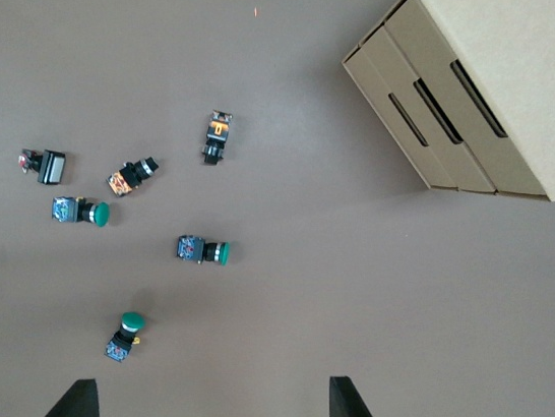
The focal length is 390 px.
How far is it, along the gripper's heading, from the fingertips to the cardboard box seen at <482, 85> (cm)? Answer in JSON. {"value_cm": 21.4}
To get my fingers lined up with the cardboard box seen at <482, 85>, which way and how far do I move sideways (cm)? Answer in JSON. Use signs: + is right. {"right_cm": 23.5}
